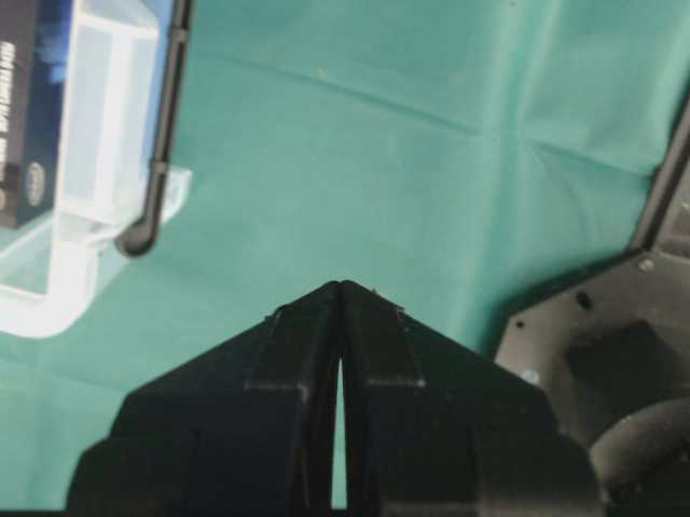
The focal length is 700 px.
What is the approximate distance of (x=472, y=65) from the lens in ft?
1.284

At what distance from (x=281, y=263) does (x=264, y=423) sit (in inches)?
14.45

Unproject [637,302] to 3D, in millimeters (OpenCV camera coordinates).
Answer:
(174, 19, 408)

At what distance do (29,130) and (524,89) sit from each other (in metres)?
0.257

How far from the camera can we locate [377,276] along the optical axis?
0.443 metres

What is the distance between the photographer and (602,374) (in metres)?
0.426

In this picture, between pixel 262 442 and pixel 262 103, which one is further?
pixel 262 103

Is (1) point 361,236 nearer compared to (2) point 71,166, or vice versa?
(2) point 71,166

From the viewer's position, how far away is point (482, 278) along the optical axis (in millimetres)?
432

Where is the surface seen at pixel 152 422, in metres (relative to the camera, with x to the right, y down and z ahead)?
(-0.022, 0.018, 0.081)

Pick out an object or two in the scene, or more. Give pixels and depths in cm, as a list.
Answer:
- case (107, 117): 25.2 cm

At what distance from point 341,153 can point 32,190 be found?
173mm

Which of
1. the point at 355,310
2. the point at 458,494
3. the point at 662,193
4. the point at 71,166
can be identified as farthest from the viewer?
the point at 662,193

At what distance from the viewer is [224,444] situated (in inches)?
3.11

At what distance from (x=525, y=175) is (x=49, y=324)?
10.55 inches

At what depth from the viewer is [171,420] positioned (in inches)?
3.20

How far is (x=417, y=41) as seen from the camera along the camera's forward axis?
391 millimetres

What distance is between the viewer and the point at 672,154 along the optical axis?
1.253ft
